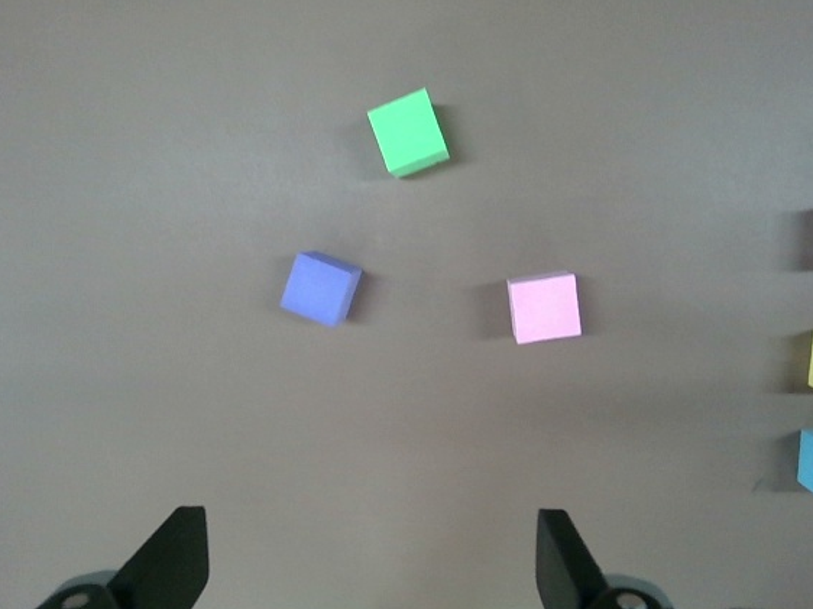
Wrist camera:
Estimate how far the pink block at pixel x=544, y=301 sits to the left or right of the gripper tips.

144 millimeters to the right

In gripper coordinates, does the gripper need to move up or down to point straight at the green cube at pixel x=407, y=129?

up

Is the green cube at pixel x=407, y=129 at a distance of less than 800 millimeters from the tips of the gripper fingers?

yes

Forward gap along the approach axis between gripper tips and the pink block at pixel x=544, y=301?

390 millimeters

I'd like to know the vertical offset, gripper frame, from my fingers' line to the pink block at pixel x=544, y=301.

56 millimeters up

